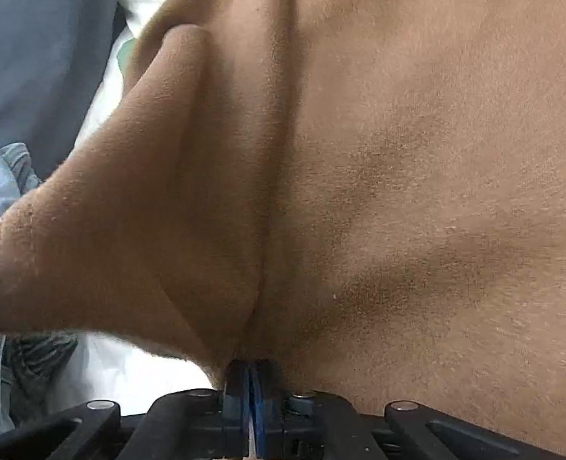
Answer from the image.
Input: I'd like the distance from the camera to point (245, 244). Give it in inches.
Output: The depth is 6.4 in.
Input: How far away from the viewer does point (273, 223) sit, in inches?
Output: Roughly 6.5 in from the viewpoint.
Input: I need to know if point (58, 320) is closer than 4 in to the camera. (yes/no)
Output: yes
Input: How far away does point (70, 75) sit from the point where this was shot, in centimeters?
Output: That's 33.9 cm.
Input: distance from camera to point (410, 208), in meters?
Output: That's 0.134 m.
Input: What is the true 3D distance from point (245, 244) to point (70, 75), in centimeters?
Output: They're about 27.3 cm apart.
